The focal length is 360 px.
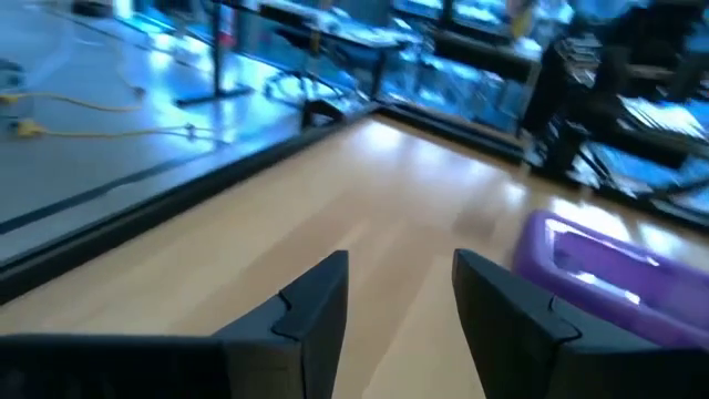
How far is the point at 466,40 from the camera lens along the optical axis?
91.5 centimetres

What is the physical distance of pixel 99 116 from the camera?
2089mm

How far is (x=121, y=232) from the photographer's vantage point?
0.307 m

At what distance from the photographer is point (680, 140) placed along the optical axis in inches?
29.75

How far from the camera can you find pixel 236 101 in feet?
8.962

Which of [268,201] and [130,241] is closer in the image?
[130,241]

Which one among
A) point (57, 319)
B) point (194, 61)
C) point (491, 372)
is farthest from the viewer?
point (194, 61)

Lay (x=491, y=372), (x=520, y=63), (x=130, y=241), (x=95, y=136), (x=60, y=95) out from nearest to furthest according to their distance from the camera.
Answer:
(x=491, y=372), (x=130, y=241), (x=520, y=63), (x=95, y=136), (x=60, y=95)

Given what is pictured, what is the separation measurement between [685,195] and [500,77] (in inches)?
18.84

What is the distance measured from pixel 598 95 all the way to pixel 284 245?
0.435 m

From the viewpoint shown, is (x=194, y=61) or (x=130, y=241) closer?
(x=130, y=241)

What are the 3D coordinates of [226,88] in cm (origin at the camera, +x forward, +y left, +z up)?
(287.5, 105.4, 92.8)

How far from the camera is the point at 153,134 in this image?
2.053 metres

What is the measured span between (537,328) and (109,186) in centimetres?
190.9

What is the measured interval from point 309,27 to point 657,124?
1603mm

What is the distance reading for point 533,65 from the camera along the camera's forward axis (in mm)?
859

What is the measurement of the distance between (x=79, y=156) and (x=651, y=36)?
215.0cm

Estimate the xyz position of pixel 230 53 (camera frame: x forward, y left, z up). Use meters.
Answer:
(3.394, 1.204, 1.424)

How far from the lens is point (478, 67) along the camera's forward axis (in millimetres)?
923

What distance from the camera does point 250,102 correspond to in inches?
109.15

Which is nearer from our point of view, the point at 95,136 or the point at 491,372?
the point at 491,372

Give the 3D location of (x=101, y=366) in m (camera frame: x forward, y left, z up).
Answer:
(0.036, 0.026, -0.017)

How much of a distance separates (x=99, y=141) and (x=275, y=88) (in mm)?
1541
